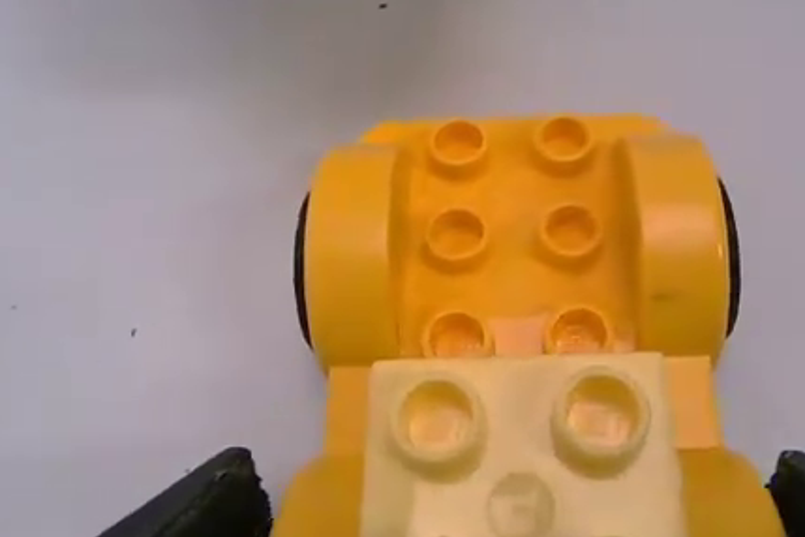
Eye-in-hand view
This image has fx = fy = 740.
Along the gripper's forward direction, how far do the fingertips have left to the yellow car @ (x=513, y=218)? ~24 mm
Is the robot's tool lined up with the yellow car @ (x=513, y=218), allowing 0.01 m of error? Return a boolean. false
